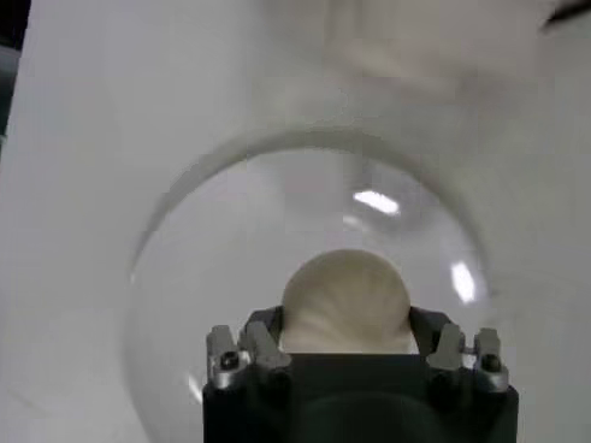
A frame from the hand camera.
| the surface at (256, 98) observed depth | 34cm |
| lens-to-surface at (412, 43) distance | 34cm |
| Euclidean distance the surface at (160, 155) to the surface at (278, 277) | 14cm |
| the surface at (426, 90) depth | 35cm |
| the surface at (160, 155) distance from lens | 34cm |
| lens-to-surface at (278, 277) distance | 35cm |
